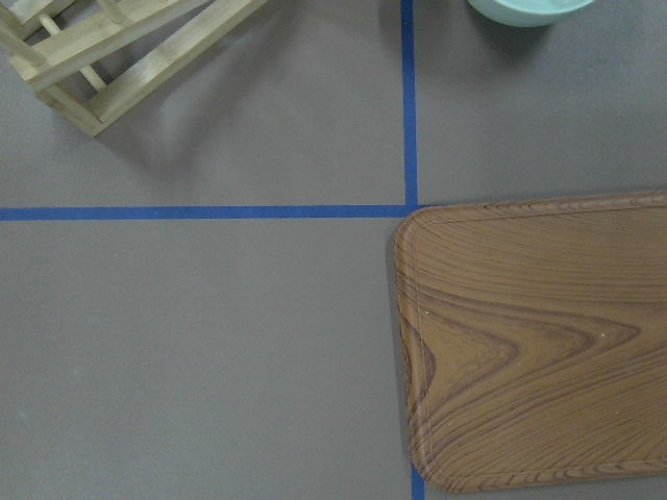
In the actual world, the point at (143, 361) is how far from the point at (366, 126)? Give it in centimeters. 25.7
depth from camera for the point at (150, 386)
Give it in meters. 0.376
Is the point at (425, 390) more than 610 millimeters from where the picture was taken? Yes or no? no
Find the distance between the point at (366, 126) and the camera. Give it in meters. 0.394
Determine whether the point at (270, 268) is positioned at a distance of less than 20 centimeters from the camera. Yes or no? no
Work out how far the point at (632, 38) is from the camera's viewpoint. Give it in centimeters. 40.2
